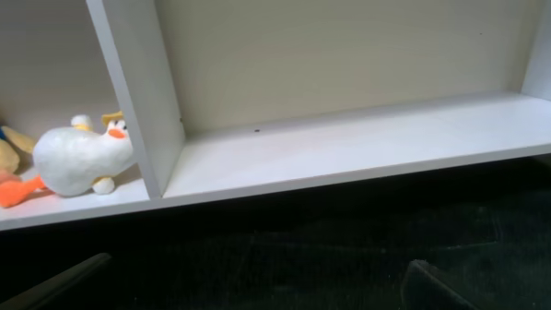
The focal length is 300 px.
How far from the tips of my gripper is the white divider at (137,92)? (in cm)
24.8 centimetres.
